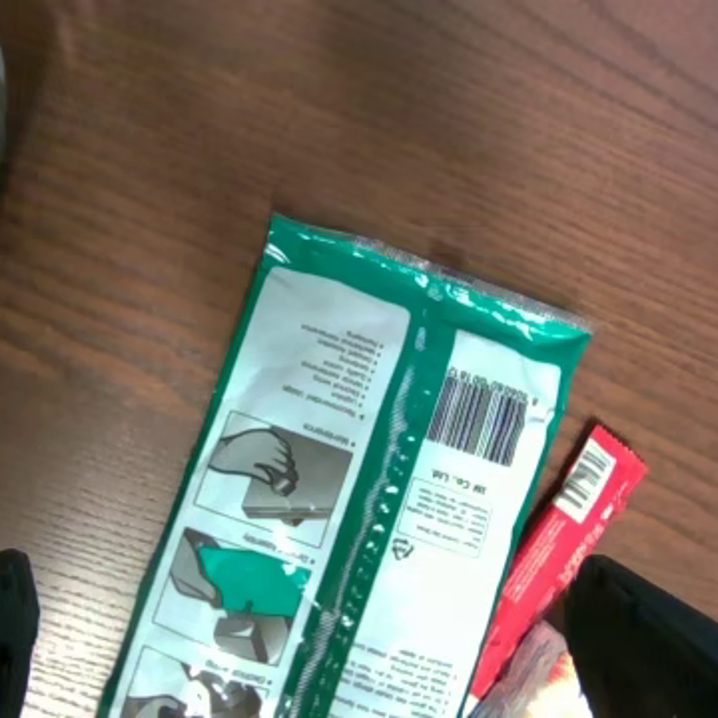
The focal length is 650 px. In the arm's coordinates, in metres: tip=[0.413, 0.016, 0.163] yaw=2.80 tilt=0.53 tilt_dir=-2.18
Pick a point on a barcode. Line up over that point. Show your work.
Barcode: pixel (481, 407)
Going straight down, the gripper lands at: (232, 470)
Error right in the picture: about 0.098 m
Error up in the picture: about 0.025 m
Picture right, in the arm's axes = (cos(yaw), sin(yaw)) = (cos(2.80), sin(2.80)) = (-0.942, 0.335)
Picture up, in the arm's axes = (-sin(yaw), cos(yaw)) = (-0.335, -0.942)
Move = error right * picture right + error up * picture up = 0.098 * (-0.942, 0.335) + 0.025 * (-0.335, -0.942) = (-0.101, 0.009) m
Target = tip + move = (0.413, 0.016) + (-0.101, 0.009) = (0.312, 0.025) m
Distance to move = sqrt((-0.101)^2 + 0.009^2) = 0.101 m
Lined up already (within 0.02 m)? 0.101 >= 0.02, so no
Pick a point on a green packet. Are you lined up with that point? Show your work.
Green packet: pixel (326, 575)
Going straight down, the gripper lands at: (232, 470)
Error right in the picture: about 0.036 m
Error up in the picture: about -0.039 m
Picture right, in the arm's axes = (cos(yaw), sin(yaw)) = (cos(2.80), sin(2.80)) = (-0.942, 0.335)
Picture up, in the arm's axes = (-sin(yaw), cos(yaw)) = (-0.335, -0.942)
Move = error right * picture right + error up * picture up = 0.036 * (-0.942, 0.335) + (-0.039) * (-0.335, -0.942) = (-0.021, 0.049) m
Target = tip + move = (0.413, 0.016) + (-0.021, 0.049) = (0.392, 0.065) m
Distance to move = sqrt((-0.021)^2 + 0.049^2) = 0.053 m
Lined up (within 0.02 m)? 0.053 >= 0.02, so no
